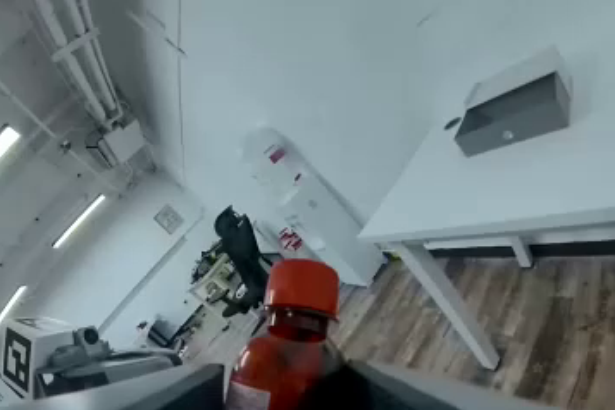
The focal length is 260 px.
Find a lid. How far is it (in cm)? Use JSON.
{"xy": [297, 283], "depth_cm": 9.7}
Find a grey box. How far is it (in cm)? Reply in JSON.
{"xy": [500, 118], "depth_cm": 38.4}
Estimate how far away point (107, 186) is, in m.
3.525
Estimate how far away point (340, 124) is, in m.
1.157
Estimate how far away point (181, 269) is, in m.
4.195
